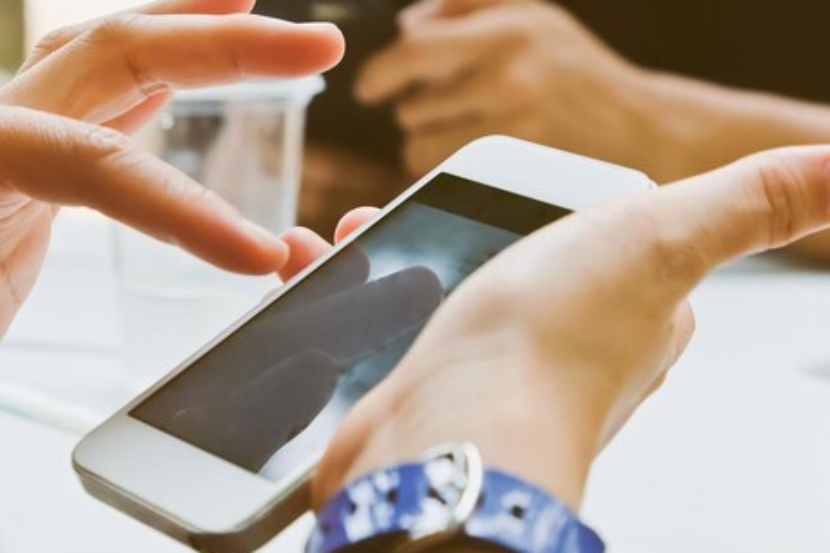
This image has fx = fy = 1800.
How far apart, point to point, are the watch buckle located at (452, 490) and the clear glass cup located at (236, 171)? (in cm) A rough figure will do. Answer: 33 centimetres.
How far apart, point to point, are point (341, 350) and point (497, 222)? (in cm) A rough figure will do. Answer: 6 centimetres.
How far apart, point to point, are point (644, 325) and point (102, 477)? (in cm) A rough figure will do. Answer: 15 centimetres.
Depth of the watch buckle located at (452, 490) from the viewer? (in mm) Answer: 400 millimetres.
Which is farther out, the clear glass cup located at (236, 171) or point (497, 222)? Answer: The clear glass cup located at (236, 171).
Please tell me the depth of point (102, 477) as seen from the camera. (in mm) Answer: 475 millimetres.
